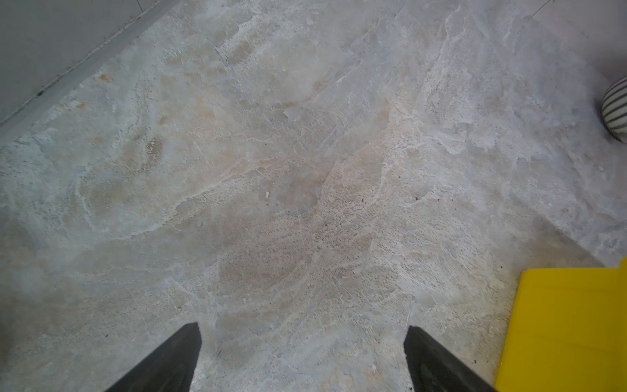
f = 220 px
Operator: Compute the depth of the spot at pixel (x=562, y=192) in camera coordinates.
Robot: 253 millimetres.
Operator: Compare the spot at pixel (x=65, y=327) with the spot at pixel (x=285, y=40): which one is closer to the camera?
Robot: The spot at pixel (x=65, y=327).
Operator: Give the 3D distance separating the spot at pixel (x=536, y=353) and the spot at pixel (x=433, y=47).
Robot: 298 millimetres.
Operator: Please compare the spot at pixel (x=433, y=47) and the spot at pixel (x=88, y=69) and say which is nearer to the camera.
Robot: The spot at pixel (x=88, y=69).
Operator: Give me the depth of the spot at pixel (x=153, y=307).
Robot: 148 millimetres.
